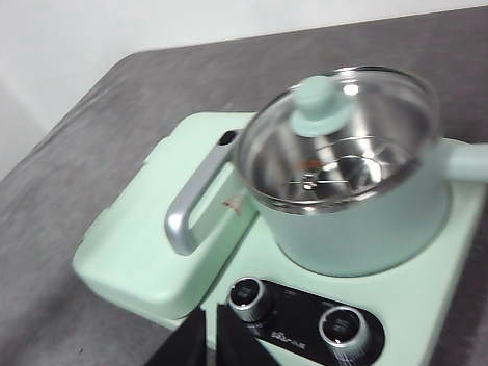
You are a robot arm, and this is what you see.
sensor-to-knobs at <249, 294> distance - 39cm.
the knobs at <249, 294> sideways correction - 3cm right.
